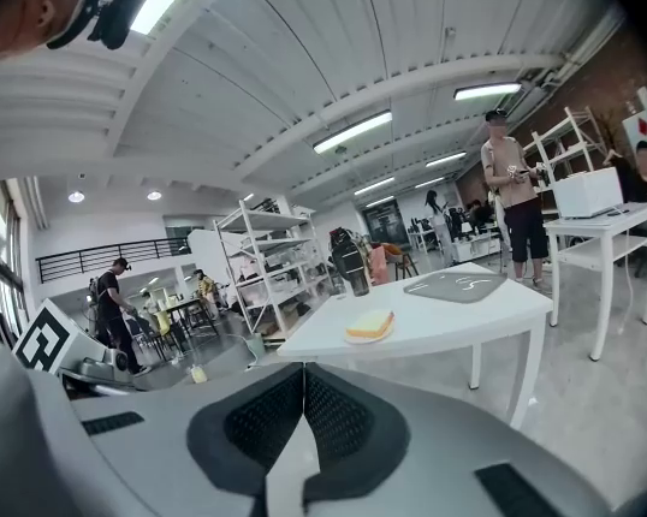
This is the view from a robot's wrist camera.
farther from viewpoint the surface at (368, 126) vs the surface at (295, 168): the surface at (295, 168)
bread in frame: yes
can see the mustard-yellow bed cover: no
